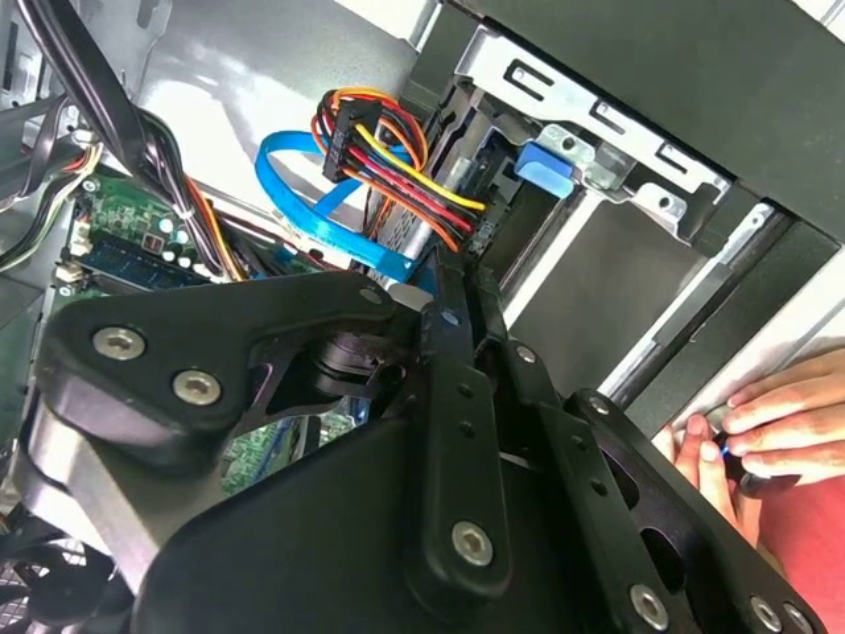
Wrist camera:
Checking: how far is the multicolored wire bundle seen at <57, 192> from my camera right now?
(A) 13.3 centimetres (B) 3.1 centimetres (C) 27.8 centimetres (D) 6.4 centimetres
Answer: C
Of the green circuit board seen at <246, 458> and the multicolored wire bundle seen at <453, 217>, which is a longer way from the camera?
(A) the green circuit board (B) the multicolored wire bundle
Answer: A
